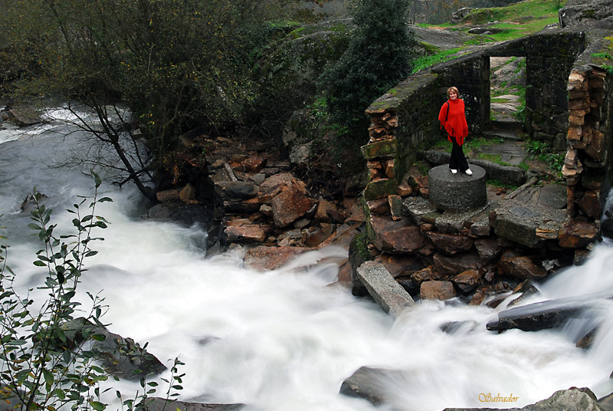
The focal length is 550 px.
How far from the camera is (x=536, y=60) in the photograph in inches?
379

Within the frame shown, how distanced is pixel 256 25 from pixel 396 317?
34.5ft

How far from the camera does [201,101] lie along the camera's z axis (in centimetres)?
1369

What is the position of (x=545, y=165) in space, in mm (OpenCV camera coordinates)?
(3878, -654, 8961)

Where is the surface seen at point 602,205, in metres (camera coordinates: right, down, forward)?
(3.97, -0.01, 7.39)

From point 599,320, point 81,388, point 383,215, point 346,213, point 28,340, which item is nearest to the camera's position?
point 81,388

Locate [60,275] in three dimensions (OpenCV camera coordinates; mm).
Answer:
(-1537, 439, 3451)

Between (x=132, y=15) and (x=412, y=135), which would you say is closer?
(x=412, y=135)

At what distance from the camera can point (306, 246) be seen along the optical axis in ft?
36.5

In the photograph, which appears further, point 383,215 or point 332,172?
point 332,172

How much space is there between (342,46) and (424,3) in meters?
22.4

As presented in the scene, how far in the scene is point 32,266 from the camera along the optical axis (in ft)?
34.6

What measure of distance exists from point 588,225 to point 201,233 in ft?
26.6

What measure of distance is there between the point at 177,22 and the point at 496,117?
7272mm

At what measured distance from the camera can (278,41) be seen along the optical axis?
15836mm

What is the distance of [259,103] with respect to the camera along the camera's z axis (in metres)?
14.5

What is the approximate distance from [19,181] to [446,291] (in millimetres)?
12040

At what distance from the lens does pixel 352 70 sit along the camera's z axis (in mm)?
11094

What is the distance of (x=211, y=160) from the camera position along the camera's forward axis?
1398 cm

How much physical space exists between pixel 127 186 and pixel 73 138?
318 centimetres

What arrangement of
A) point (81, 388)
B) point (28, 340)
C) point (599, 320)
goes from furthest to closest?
point (28, 340), point (599, 320), point (81, 388)

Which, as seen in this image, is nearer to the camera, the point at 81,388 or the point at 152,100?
the point at 81,388

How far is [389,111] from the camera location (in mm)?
8930
